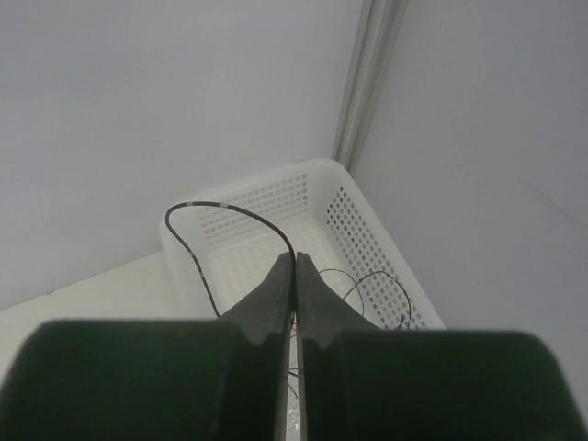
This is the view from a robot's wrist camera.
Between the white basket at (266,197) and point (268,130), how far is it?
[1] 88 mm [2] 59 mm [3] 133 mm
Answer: 3
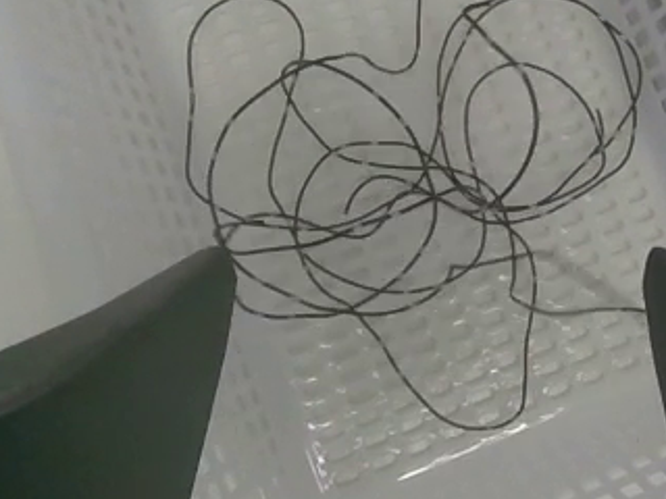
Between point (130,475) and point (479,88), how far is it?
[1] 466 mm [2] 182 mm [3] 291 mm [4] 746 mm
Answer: 3
